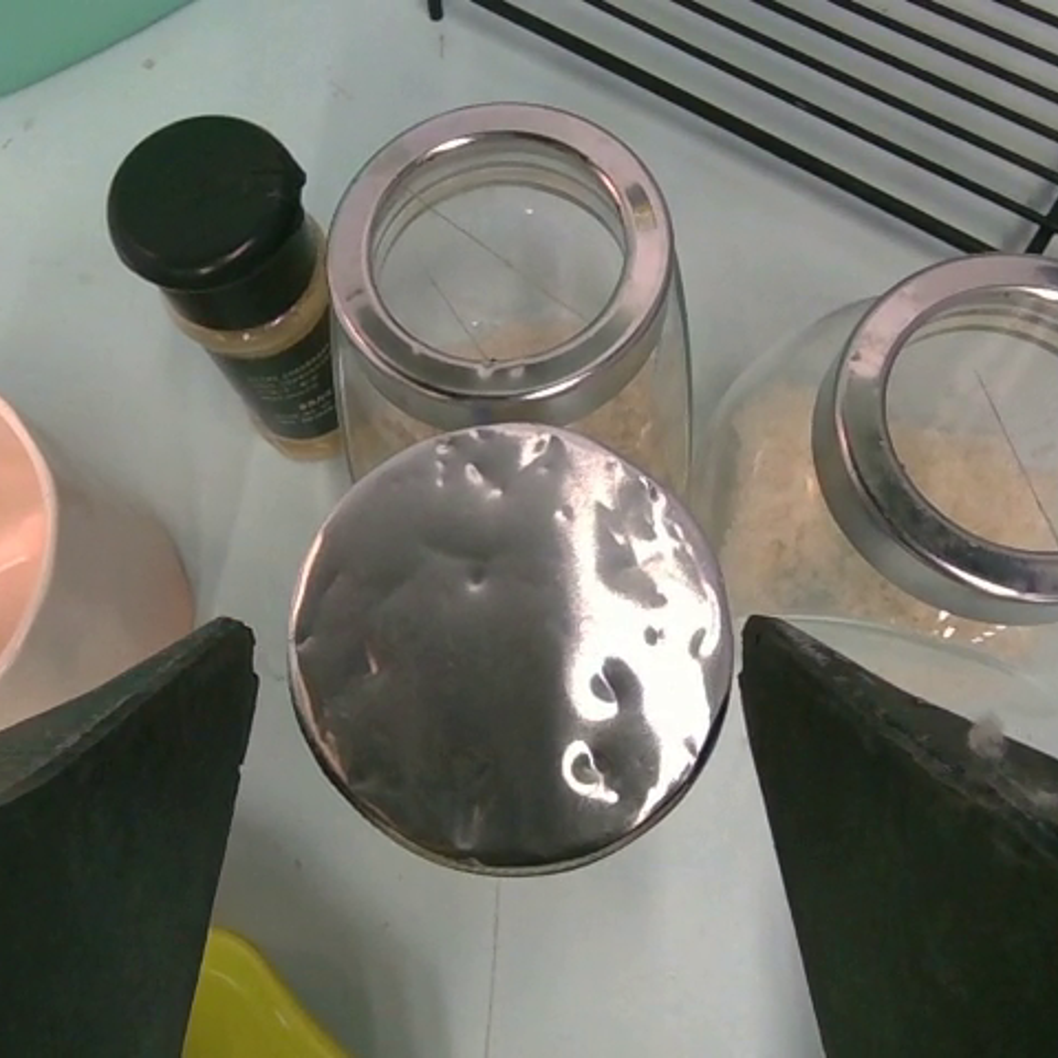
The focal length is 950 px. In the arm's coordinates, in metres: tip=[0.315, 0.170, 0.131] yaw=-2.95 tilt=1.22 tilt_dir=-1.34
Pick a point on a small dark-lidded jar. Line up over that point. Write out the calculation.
Small dark-lidded jar: at (214, 236)
Where the gripper would land: (496, 641)
Error right in the image: about -0.058 m
Error up in the image: about 0.085 m
Image right, in the arm's axes = (cos(yaw), sin(yaw)) = (cos(-2.95), sin(-2.95)) = (-0.982, -0.190)
Image up, in the arm's axes = (-sin(yaw), cos(yaw)) = (0.190, -0.982)
Move = error right * image right + error up * image up = -0.058 * (-0.982, -0.190) + 0.085 * (0.190, -0.982) = (0.073, -0.072) m
New position = tip + move = (0.315, 0.170) + (0.073, -0.072) = (0.388, 0.098) m
Distance to move = sqrt(0.073^2 + (-0.072)^2) = 0.103 m
Lined up to begin with (within 0.02 m)? 0.103 >= 0.02, so no
